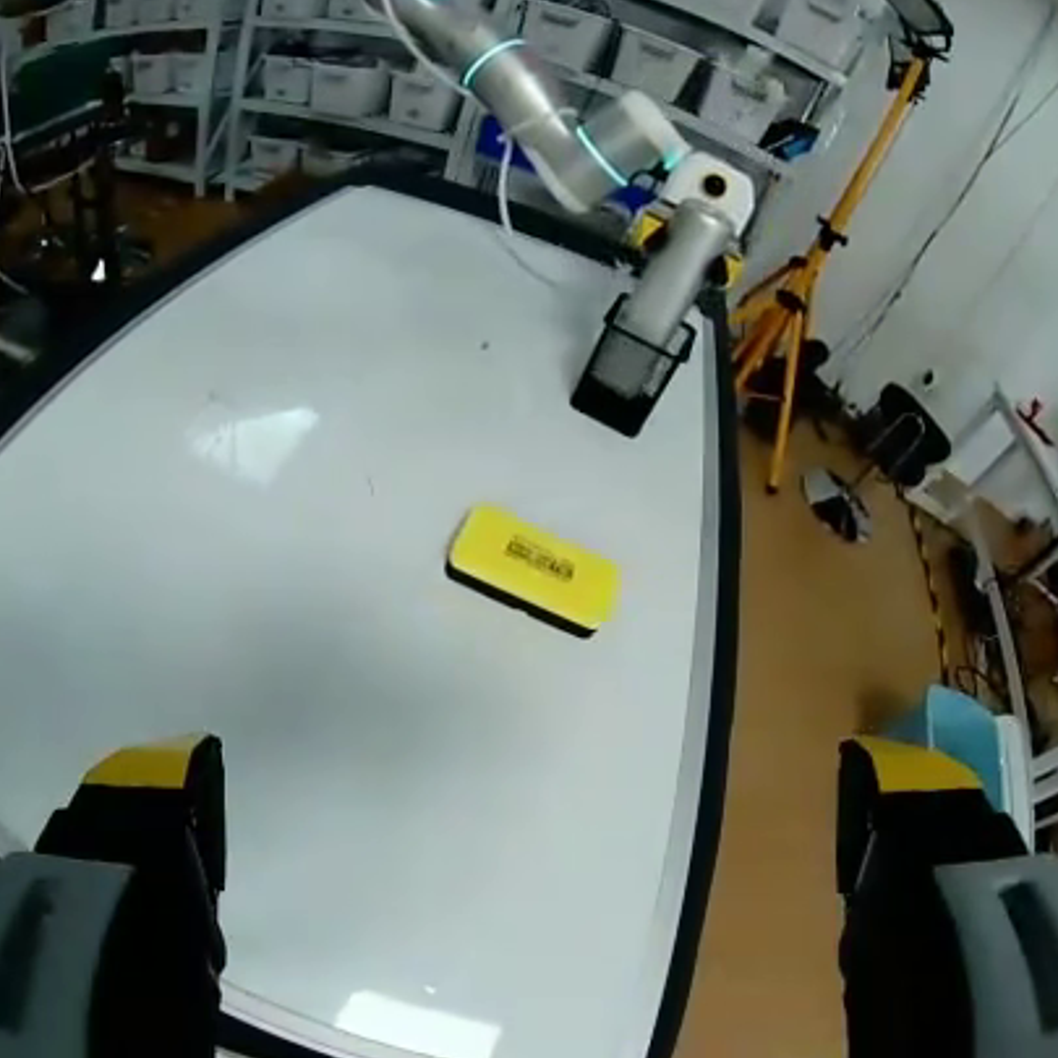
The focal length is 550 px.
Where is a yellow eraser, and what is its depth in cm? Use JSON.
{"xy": [508, 560], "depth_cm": 35.0}
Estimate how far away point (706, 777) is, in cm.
31.7
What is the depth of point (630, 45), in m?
1.39
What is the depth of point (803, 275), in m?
1.70
